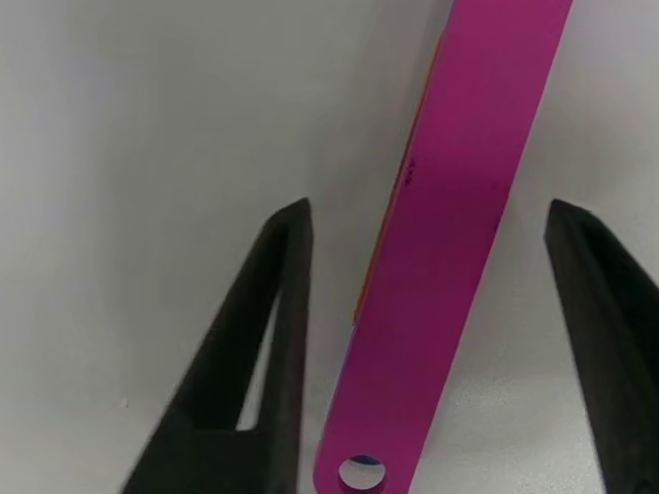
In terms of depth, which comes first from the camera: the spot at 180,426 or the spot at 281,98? The spot at 180,426.
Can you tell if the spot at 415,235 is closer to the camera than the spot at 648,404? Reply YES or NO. NO.
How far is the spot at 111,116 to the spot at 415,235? 0.063 m.
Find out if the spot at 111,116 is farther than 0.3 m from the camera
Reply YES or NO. NO.
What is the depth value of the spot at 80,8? 0.127 m.
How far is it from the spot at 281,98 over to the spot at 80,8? 0.041 m.
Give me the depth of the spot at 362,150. 0.130 m.
